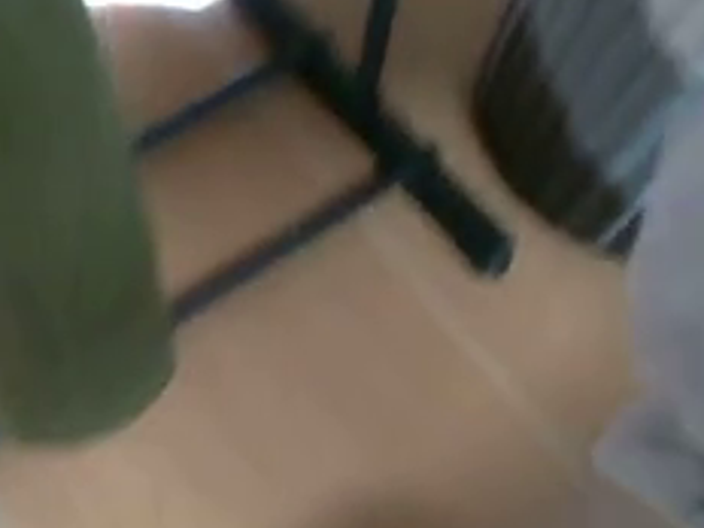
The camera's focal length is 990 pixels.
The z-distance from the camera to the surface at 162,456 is 75.4 cm.
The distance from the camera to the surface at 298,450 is 76.9 cm.
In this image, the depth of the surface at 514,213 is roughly 88.4 cm.
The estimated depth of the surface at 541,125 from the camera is 81.4 cm.
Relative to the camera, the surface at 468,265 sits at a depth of 86.3 cm.
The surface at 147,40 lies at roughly 92.9 cm from the camera.
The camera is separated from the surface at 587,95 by 73.7 cm.
